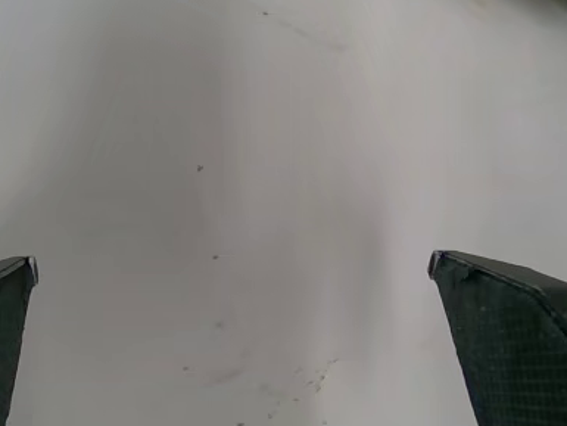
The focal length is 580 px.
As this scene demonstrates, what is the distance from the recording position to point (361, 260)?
0.449ft

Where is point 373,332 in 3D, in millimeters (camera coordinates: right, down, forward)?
(19, 26, 130)

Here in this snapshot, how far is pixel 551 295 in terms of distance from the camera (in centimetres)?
7.6

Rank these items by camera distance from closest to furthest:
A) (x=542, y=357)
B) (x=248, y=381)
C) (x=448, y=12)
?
1. (x=542, y=357)
2. (x=248, y=381)
3. (x=448, y=12)

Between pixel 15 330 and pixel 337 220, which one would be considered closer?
pixel 15 330

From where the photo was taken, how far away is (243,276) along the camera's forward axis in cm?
13.0

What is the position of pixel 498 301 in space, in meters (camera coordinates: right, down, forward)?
(0.030, 0.012, 0.084)

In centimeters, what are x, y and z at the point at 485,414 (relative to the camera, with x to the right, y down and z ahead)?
(2.9, 2.9, 8.7)

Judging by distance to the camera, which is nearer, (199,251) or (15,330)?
(15,330)

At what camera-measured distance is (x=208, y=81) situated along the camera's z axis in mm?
148

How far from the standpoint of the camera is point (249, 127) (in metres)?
0.146

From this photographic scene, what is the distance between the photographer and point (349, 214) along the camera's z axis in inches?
5.55

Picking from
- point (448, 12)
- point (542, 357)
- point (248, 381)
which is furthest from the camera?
point (448, 12)

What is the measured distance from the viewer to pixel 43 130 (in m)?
0.130

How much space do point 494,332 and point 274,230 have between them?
0.061 meters

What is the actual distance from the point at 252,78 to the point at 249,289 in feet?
0.185

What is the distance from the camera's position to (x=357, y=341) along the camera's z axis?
0.129 meters

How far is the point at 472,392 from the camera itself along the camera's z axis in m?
0.091

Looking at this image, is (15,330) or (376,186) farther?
(376,186)

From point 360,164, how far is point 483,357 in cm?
6.8

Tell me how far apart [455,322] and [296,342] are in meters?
0.039

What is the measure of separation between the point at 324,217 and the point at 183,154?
37 millimetres

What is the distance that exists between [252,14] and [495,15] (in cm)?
7.4
